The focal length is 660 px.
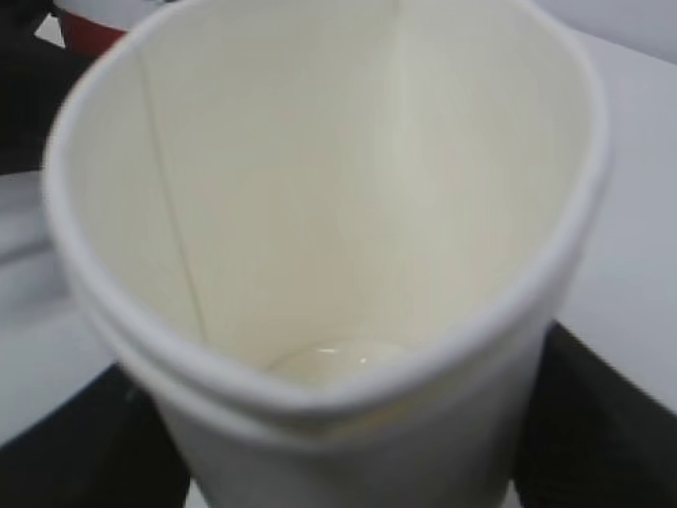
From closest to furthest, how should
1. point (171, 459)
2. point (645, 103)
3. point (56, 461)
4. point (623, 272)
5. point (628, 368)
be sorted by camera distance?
point (56, 461) → point (171, 459) → point (628, 368) → point (623, 272) → point (645, 103)

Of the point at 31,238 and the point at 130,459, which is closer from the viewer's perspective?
the point at 130,459

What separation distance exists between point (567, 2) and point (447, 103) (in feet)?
1.18

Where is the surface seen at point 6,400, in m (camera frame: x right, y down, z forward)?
(-0.092, 0.040, 0.192)

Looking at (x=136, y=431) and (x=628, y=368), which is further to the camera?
(x=628, y=368)

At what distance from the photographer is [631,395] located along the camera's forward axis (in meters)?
0.09

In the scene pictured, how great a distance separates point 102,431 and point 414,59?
71mm

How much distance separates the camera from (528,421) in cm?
10.6

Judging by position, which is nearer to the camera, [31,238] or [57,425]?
[57,425]

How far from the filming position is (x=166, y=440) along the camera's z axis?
10.0 centimetres

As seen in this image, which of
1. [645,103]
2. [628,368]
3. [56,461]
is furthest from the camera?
[645,103]

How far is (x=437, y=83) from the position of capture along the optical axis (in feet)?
0.35

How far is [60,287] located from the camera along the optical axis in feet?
0.75

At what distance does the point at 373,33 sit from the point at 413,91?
0.01 meters

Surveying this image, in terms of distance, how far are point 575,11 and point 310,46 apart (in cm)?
36.8

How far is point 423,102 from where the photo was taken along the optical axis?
0.365 ft

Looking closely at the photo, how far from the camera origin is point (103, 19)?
17.2cm

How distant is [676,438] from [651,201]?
203 mm

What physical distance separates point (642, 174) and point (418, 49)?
0.664 feet

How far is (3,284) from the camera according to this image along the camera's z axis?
23.1 cm

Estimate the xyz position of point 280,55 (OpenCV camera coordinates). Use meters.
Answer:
(-0.009, -0.031, 0.102)

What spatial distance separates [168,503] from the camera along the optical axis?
4.06 inches

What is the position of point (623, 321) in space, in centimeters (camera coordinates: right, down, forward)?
(8.8, 2.1, 20.6)
